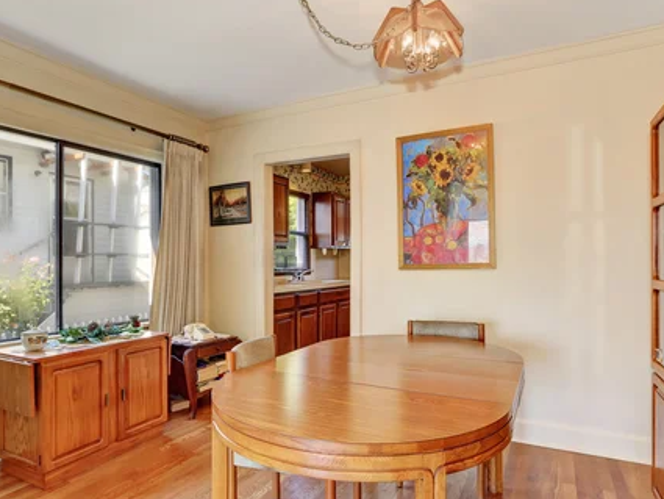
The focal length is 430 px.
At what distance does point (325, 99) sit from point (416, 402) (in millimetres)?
2803

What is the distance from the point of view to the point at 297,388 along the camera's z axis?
1.51 meters

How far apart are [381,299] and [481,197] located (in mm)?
1035

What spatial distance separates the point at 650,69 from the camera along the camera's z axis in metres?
2.63

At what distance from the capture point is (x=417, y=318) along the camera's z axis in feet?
10.6

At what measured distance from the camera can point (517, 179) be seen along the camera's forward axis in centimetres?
295

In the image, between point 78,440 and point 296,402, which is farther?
point 78,440

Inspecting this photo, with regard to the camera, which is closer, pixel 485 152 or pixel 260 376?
pixel 260 376

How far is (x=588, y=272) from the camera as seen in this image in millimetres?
2758

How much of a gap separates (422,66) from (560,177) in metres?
1.45

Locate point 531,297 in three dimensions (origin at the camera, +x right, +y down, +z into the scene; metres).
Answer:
(1.31, 0.32, 2.90)

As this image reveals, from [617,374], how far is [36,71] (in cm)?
410

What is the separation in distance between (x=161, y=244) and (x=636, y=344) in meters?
3.42

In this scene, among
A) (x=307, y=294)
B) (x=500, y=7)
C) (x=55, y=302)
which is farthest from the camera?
(x=307, y=294)

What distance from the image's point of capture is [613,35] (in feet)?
8.77

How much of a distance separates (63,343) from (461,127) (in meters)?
2.99

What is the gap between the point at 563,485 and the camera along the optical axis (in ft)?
7.64

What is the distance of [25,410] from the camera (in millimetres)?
2259

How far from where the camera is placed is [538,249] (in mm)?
2889

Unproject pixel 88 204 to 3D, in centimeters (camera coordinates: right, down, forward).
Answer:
(-185, -34, 323)

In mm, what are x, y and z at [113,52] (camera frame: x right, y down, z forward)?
(-1407, -1261, 2750)

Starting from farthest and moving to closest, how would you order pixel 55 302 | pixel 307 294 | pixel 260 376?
pixel 307 294 → pixel 55 302 → pixel 260 376

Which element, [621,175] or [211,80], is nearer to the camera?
[621,175]
